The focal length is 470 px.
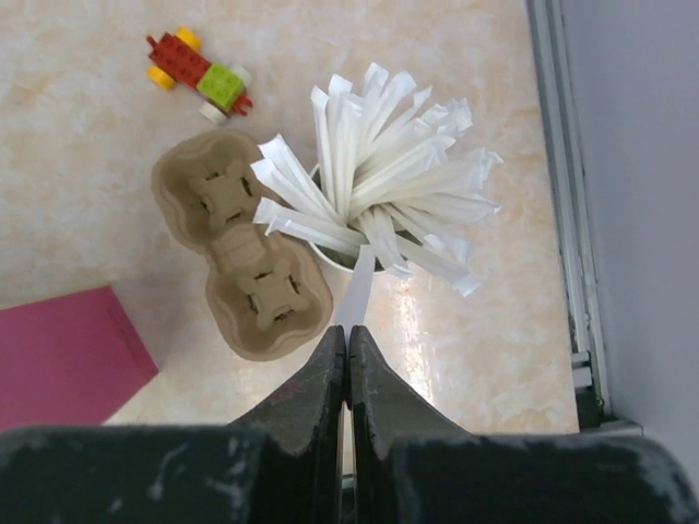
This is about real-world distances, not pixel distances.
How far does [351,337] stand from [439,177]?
21.3cm

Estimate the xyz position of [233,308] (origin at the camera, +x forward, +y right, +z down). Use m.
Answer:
(0.442, -0.108, 0.043)

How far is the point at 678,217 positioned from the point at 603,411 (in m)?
0.258

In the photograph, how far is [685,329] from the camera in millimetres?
442

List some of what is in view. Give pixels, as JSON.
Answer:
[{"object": "wrapped straw", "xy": [362, 284]}]

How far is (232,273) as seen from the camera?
449 mm

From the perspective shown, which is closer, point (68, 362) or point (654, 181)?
point (68, 362)

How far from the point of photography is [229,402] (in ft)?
1.664

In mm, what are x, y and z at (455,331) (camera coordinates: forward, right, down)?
(523, 119, 77)

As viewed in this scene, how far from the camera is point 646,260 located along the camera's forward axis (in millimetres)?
482

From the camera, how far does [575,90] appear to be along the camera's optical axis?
0.551m

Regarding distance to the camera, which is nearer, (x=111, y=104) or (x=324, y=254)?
(x=324, y=254)

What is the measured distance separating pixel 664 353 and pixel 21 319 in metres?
0.575

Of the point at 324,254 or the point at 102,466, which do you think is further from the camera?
the point at 324,254

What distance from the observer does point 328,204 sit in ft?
1.219

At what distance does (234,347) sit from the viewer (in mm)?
436

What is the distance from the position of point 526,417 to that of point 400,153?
362 mm

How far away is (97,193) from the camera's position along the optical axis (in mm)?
497
